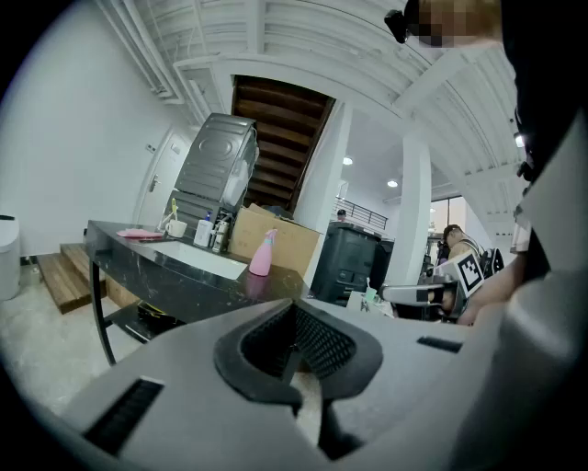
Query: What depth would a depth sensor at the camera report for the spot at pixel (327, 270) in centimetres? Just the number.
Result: 129.0
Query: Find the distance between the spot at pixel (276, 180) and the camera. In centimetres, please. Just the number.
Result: 252.0
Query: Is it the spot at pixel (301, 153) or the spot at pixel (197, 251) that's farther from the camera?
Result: spot at pixel (301, 153)
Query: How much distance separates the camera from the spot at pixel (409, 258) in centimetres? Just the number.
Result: 104.2
